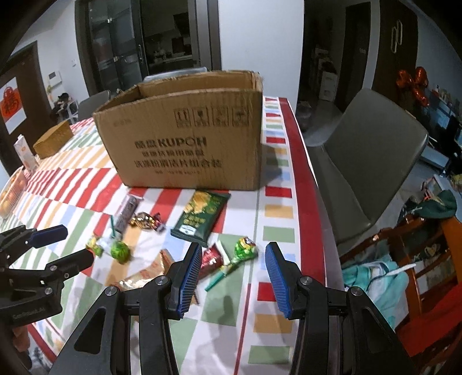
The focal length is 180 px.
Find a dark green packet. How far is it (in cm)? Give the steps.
Location: (202, 216)
Endpoints: (184, 207), (216, 222)
Size in the image = sqrt((216 - 184)**2 + (222 - 207)**2) = 35 px
Physical size ~ 4.8 cm
Distance from the camera = focal length * physical size / size in the image = 180 * 4.8 / 35 = 24.7 cm
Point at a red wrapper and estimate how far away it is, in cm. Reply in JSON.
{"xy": [212, 257], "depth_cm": 18.3}
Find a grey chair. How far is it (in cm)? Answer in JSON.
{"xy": [370, 161], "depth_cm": 46.1}
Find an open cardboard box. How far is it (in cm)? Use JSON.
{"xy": [188, 138], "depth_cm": 19.8}
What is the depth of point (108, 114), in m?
0.168
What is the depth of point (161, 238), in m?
0.219
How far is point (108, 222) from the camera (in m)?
0.234
